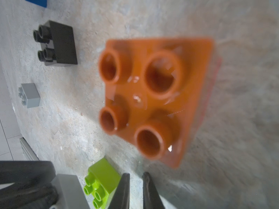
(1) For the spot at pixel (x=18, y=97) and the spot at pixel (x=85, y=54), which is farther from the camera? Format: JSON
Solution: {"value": "spot at pixel (x=18, y=97)"}
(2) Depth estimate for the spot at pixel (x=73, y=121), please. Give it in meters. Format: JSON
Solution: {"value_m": 0.156}
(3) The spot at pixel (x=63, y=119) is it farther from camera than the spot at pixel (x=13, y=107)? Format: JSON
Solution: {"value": false}
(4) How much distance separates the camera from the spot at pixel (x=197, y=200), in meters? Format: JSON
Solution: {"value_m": 0.073}
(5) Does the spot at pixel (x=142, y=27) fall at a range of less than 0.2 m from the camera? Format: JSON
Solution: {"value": true}
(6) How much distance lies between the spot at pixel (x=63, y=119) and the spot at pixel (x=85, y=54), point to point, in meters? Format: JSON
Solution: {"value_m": 0.111}
